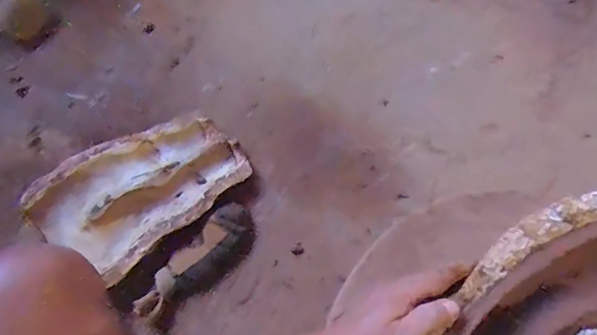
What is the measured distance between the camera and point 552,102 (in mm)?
768

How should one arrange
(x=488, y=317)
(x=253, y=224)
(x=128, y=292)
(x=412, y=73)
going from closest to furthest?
1. (x=488, y=317)
2. (x=128, y=292)
3. (x=253, y=224)
4. (x=412, y=73)

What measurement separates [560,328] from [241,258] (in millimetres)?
475

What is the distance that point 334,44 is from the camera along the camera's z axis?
2.895 ft

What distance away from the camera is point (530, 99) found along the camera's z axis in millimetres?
781

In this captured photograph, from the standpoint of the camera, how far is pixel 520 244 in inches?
15.43

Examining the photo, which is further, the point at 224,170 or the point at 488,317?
the point at 224,170

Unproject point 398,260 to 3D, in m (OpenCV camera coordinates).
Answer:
(0.105, 0.097, 0.452)

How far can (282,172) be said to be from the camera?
0.787 m

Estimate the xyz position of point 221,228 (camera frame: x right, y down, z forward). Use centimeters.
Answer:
(-12.9, 10.3, 72.2)

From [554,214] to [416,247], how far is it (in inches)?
5.21

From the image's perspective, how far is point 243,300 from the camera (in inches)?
28.02

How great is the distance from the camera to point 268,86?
33.10 inches

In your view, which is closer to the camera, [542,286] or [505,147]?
[542,286]

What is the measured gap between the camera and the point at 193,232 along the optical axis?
70.9cm

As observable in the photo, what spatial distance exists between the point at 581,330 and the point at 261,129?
0.579 metres

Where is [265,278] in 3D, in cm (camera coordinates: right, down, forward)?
(-5.5, 18.7, 72.2)

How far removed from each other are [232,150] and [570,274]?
55.1 cm

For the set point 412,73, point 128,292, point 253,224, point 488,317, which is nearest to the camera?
point 488,317

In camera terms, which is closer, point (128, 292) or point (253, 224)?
point (128, 292)

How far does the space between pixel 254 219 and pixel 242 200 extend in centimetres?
3.9

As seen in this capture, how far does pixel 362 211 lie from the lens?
745mm

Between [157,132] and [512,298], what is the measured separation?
622 millimetres
